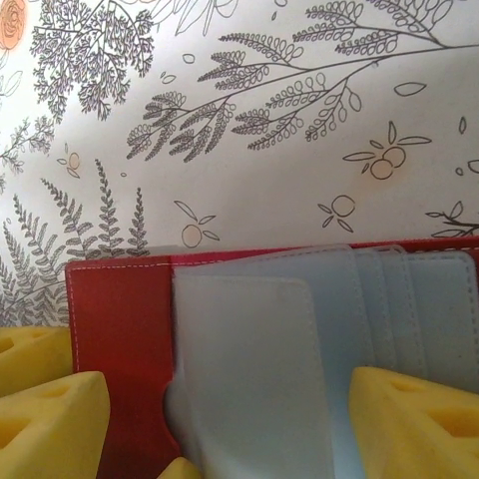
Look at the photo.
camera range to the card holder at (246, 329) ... 0.10 m.
